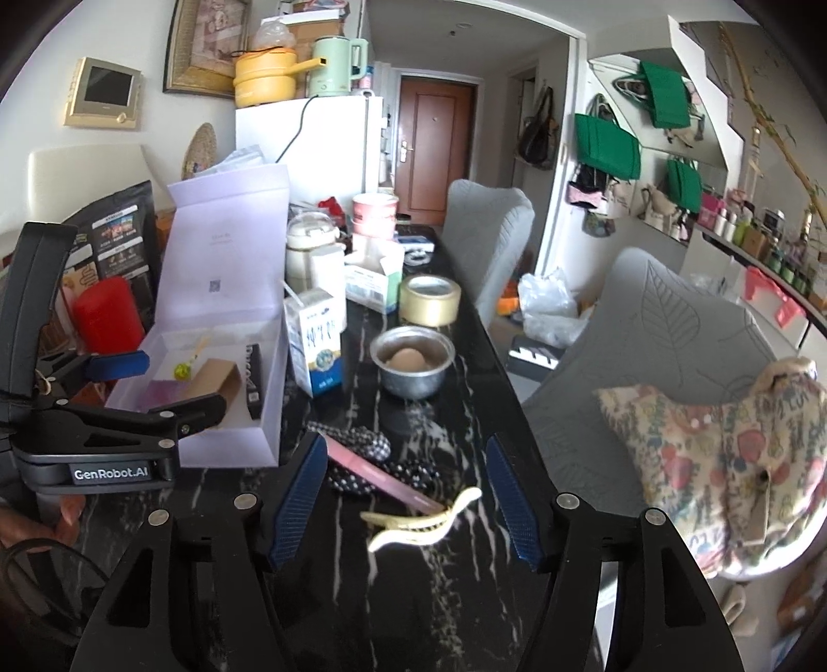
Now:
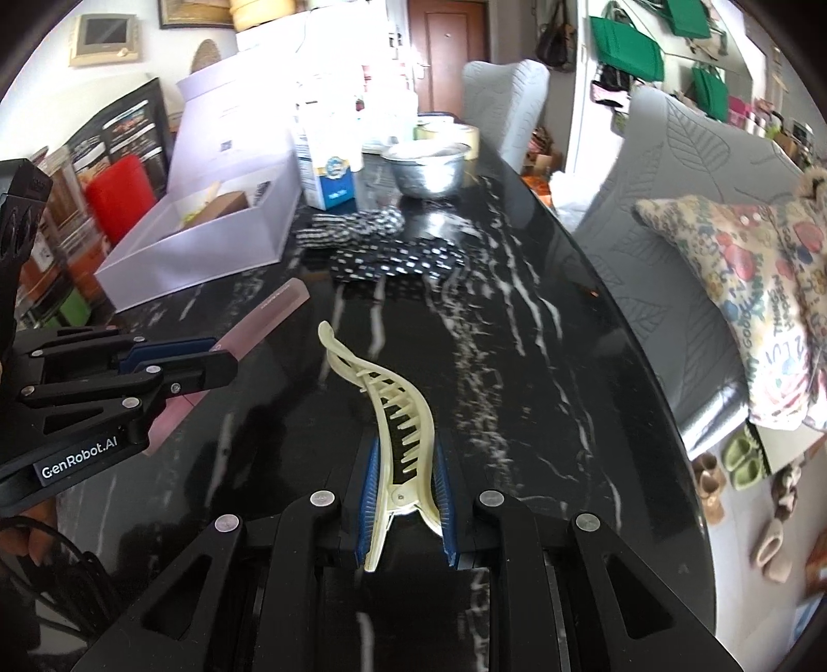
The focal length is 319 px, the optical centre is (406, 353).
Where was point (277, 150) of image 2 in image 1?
[265, 303]
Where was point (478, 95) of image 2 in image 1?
[462, 219]
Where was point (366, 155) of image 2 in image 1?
[349, 304]
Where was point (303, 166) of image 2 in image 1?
[294, 353]
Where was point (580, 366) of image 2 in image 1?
[520, 584]
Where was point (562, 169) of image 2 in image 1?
[532, 271]
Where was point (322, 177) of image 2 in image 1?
[312, 370]
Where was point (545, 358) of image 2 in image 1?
[494, 581]
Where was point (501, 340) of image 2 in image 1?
[464, 569]
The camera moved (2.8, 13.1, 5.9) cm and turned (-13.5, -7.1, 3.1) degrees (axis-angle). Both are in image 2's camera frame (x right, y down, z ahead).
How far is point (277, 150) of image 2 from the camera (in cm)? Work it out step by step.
In image 1: (265, 303)
Lens distortion: too large to triangulate
Depth by eye ≈ 35.7 cm
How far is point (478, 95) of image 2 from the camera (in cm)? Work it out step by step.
In image 1: (462, 219)
Lens distortion: too large to triangulate
Depth by eye ≈ 62.9 cm
